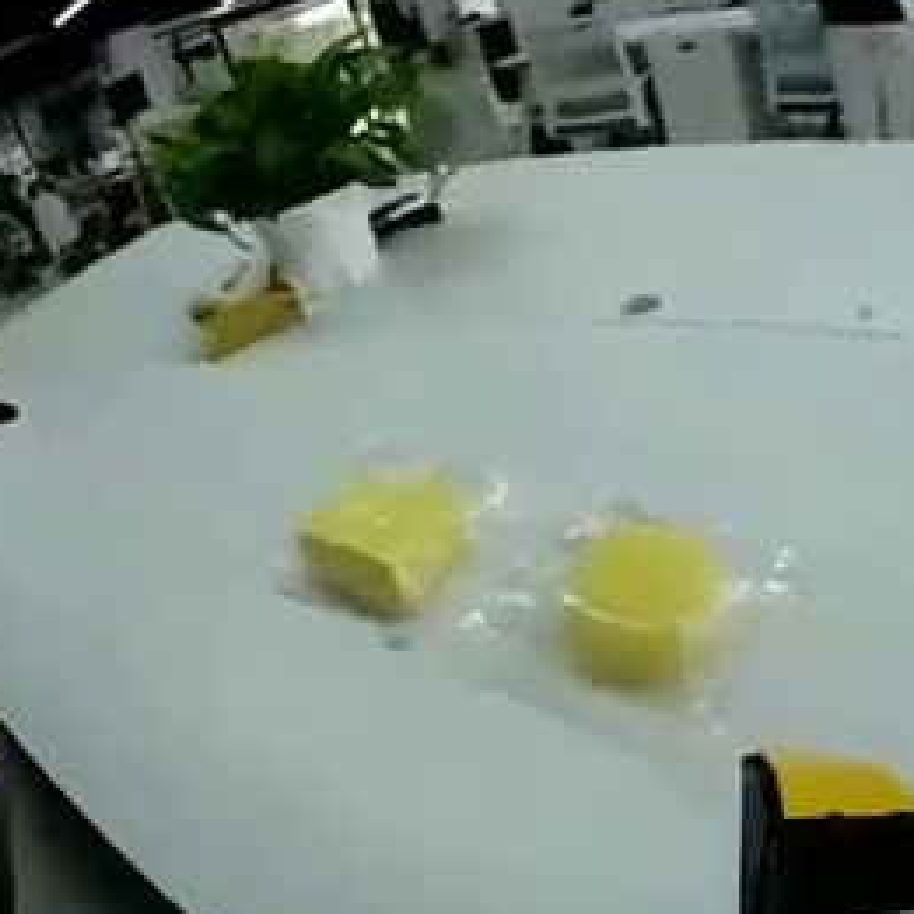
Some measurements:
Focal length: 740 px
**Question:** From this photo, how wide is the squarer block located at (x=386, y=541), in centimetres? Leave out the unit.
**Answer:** 9.5

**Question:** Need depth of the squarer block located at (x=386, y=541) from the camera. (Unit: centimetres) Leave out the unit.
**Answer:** 42.2

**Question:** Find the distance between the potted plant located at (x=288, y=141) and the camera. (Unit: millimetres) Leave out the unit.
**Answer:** 809

